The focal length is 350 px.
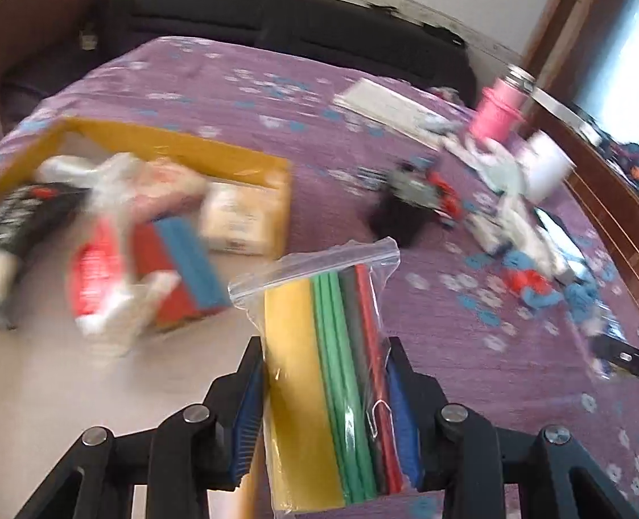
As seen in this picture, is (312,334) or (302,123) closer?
(312,334)

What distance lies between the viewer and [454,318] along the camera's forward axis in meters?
0.288

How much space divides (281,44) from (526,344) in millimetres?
1479

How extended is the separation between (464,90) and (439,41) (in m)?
0.282

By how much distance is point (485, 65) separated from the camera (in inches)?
63.12

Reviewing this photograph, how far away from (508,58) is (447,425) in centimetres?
220.3

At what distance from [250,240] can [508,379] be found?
9.56 inches

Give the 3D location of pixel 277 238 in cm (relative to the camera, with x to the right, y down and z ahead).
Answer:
(-2.9, -1.5, 24.3)

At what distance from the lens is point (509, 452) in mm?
66

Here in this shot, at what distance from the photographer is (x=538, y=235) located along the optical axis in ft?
1.313

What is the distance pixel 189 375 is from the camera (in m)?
0.186

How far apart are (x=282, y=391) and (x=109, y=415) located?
0.121 metres

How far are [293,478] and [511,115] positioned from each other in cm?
71.8

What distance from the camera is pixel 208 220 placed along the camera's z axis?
9.98 inches

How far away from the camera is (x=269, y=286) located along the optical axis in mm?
128

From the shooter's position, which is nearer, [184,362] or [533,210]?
[184,362]

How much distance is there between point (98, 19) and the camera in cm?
107.9

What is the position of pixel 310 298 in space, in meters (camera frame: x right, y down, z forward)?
(-0.003, 0.013, 0.120)

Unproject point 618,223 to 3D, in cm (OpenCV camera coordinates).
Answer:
(97.2, -11.4, 82.7)

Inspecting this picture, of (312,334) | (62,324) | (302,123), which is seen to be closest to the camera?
(312,334)

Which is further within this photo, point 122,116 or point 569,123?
point 569,123

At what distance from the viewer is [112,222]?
0.618ft

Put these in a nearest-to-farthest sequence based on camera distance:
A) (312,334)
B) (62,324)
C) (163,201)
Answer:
(312,334) → (62,324) → (163,201)
